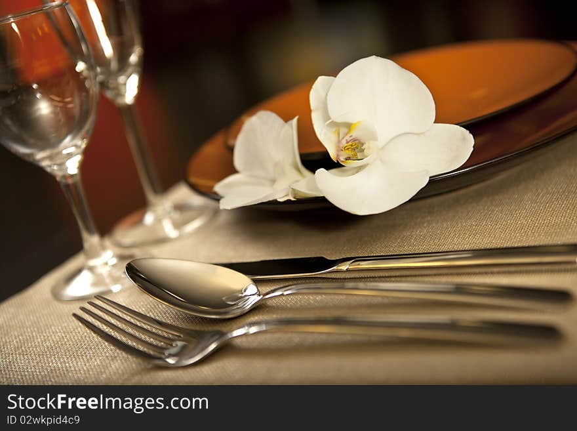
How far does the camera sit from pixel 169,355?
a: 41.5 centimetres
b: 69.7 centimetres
a: 41.5 centimetres
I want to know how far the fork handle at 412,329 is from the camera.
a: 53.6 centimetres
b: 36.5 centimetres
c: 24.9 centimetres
b: 36.5 centimetres
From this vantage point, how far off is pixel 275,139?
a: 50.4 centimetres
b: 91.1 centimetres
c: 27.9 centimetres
a: 50.4 centimetres
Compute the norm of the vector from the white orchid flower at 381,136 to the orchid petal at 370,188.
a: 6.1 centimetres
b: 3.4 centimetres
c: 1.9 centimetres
b: 3.4 centimetres
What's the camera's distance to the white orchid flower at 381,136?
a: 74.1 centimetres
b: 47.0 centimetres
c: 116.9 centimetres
b: 47.0 centimetres
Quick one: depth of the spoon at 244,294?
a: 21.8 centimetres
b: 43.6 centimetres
b: 43.6 centimetres
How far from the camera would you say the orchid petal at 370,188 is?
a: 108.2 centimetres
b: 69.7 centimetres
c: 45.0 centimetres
c: 45.0 centimetres
